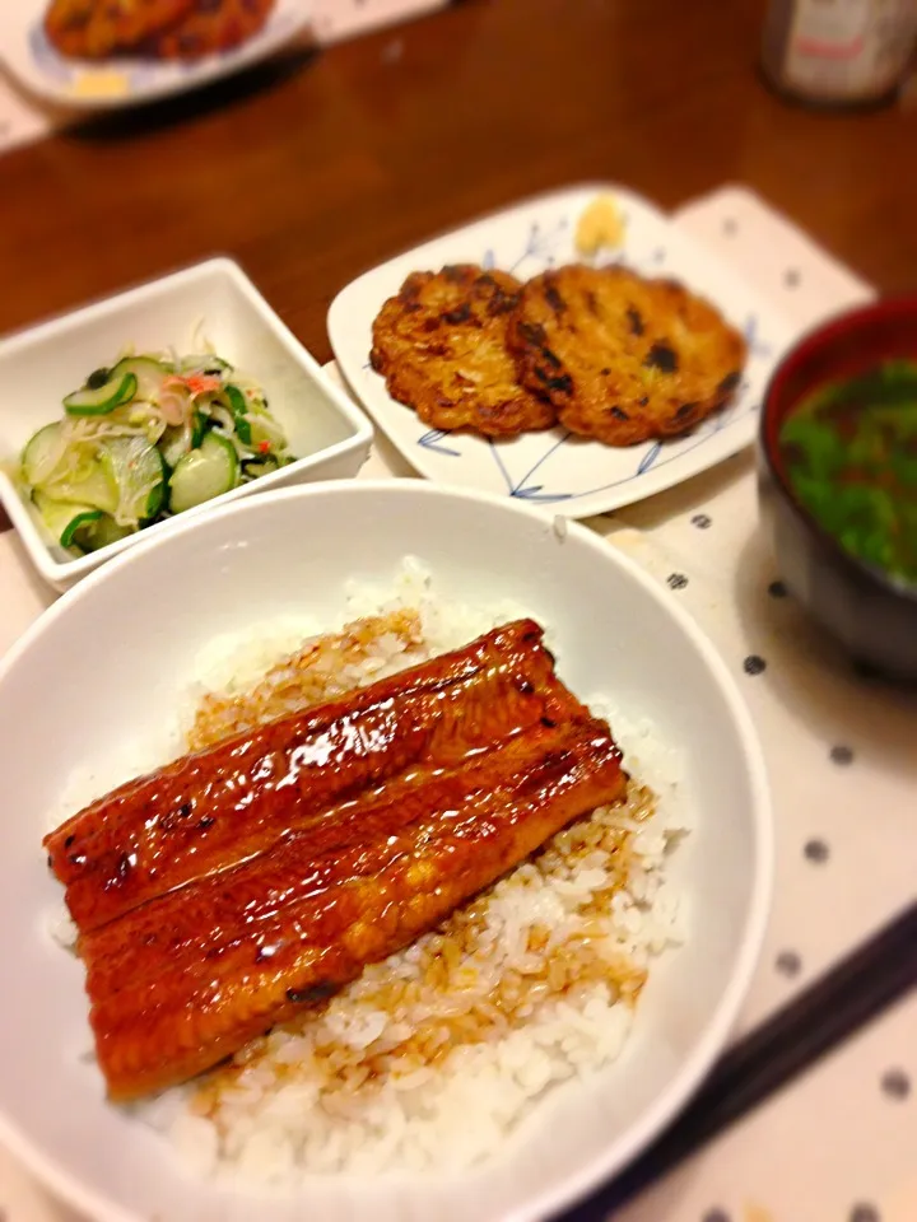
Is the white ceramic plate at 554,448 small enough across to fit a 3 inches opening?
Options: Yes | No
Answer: No
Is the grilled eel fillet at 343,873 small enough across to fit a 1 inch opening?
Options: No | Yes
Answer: No
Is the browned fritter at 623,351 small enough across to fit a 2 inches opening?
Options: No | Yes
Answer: No
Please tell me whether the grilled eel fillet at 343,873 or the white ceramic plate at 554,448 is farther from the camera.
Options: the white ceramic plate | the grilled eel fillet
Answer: the white ceramic plate
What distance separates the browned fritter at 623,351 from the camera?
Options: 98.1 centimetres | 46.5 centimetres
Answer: 46.5 centimetres
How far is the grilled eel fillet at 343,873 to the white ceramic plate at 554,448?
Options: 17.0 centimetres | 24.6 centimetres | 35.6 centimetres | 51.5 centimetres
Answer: 17.0 centimetres
